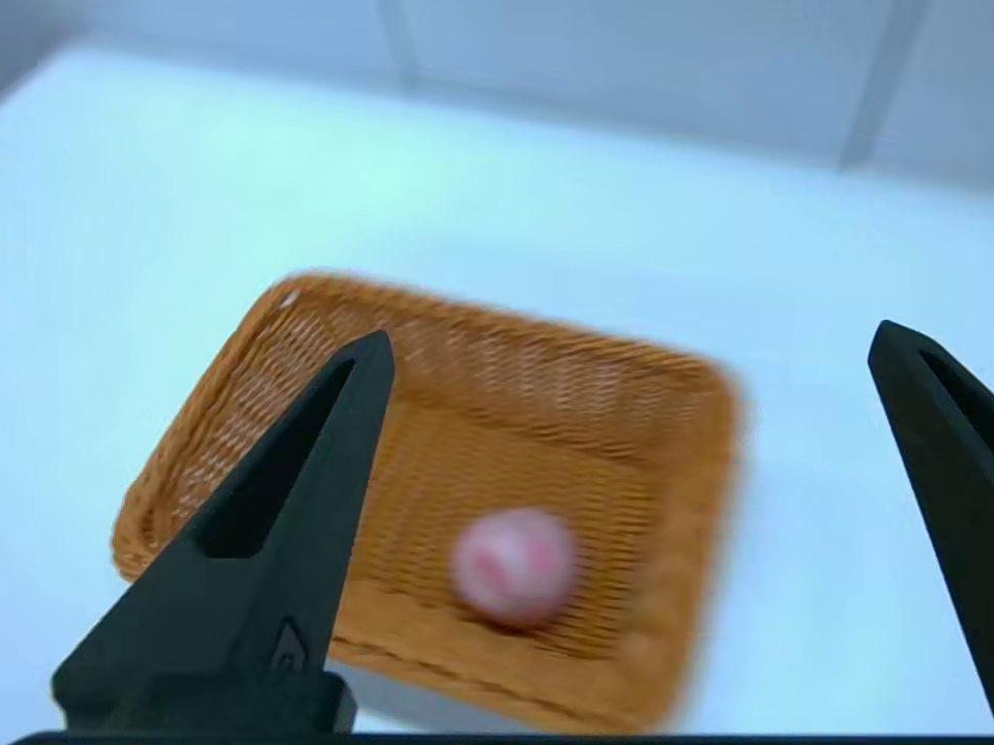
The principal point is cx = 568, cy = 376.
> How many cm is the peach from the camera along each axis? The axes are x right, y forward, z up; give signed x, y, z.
(-2.7, 33.1, -9.3)
